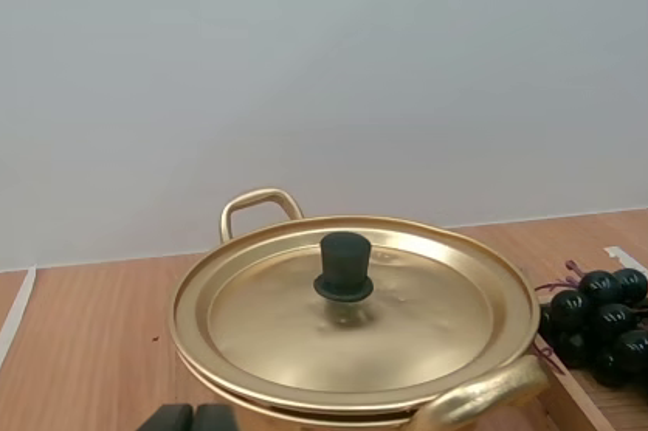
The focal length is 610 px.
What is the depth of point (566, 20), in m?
0.426
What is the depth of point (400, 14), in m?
0.414
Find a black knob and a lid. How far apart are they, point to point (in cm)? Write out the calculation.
Black knob: pixel (344, 282), depth ≈ 27.7 cm
Lid: pixel (413, 309), depth ≈ 27.3 cm
Offset across the image ≈ 3.3 cm
Depth offset = 27.7 - 27.3 = 0.4 cm
Straight-line distance = sqrt(offset across the image^2 + depth offset^2) = sqrt(3.3^2 + 0.4^2) = 3.3 cm
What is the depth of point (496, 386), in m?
0.197
